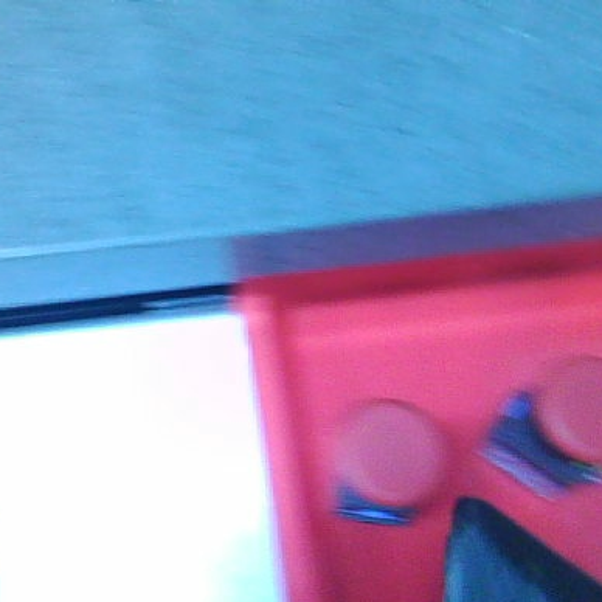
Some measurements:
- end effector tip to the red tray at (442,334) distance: 266 millimeters.
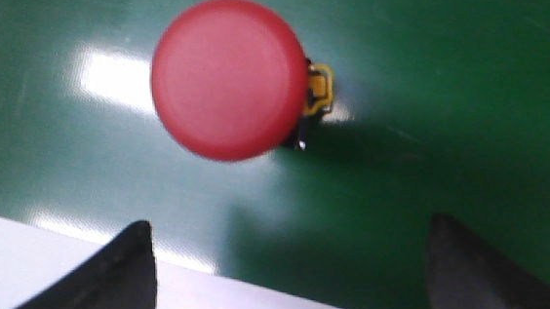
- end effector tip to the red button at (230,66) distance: 53 millimeters.
